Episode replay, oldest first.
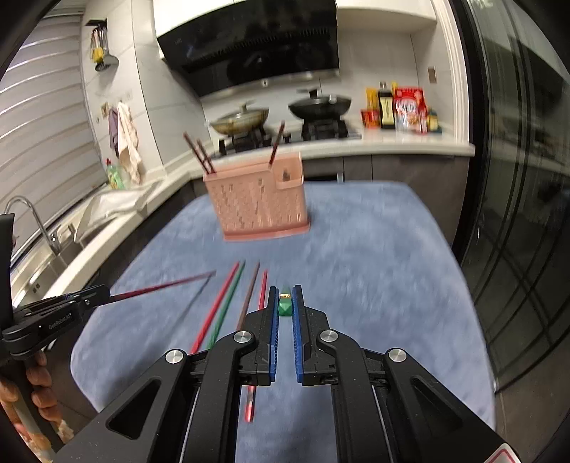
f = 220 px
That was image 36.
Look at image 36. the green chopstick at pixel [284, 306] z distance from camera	4.5 inches
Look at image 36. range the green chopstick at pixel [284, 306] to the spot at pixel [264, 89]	56.6 inches
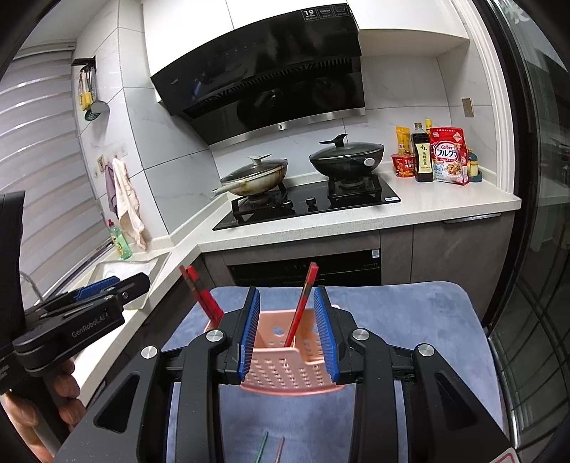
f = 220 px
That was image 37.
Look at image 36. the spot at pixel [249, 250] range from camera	16.7 inches
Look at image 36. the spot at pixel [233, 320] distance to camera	11.6 inches
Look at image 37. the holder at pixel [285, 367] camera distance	10.0 inches
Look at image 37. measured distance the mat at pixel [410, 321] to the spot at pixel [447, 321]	3.2 inches
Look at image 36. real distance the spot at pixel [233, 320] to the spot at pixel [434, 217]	41.1 inches
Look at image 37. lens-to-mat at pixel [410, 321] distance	14.3 inches
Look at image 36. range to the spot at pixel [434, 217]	36.0 inches
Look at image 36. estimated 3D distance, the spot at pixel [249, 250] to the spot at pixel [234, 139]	35.5 inches
